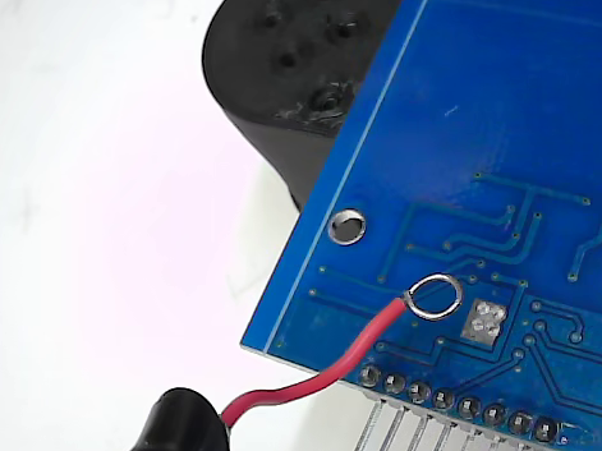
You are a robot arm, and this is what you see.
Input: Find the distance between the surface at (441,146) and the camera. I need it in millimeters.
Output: 186 millimeters.
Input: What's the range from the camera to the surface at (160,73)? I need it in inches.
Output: 13.1 inches.
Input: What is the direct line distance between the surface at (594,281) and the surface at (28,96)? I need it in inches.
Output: 10.5 inches.
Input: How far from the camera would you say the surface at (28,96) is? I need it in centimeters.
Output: 35.4 centimeters.
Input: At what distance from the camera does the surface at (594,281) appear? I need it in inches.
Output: 6.4 inches.
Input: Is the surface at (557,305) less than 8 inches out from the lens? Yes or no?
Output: Yes.
